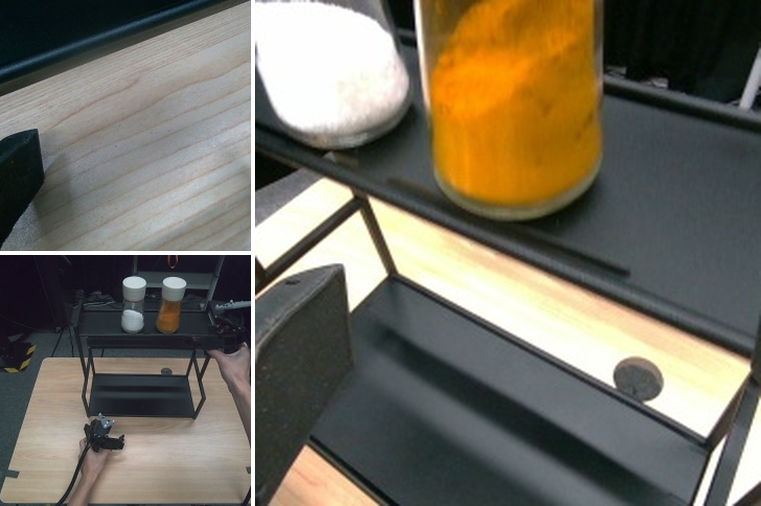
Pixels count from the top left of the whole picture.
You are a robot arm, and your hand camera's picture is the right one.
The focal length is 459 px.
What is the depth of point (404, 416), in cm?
41.6
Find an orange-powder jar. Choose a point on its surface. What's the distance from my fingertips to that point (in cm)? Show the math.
Where the fingertips would meet: pixel (547, 287), depth ≈ 11.2 cm
Orange-powder jar: pixel (513, 100), depth ≈ 13.9 cm
Forward = object depth - fingertip depth = 13.9 - 11.2 = 2.7 cm
Right of the fingertips ≈ -0.8 cm
Down from the fingertips ≈ -5.5 cm
Straight-line distance = sqrt(forward^2 + right^2 + down^2) = sqrt(2.7^2 + (-0.8)^2 + (-5.5)^2) = 6.2 cm
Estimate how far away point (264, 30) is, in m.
0.18
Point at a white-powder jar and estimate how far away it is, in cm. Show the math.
Pixel: (327, 68)
Opposite edges: (263, 83), (396, 42)
Apparent size = sqrt((396 - 263)^2 + (83 - 42)^2) = 139 px
True size ≈ 6.0 cm
Depth = focal length * true size / apparent size = 459 * 6.0 / 139 = 19.8 cm
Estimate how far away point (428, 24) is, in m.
0.14
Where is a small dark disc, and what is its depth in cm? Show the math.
Pixel: (637, 378)
Opposite edges: (614, 367), (659, 389)
Apparent size = sqrt((659 - 614)^2 + (389 - 367)^2) = 50 px
True size ≈ 4.6 cm
Depth = focal length * true size / apparent size = 459 * 4.6 / 50 = 42.2 cm
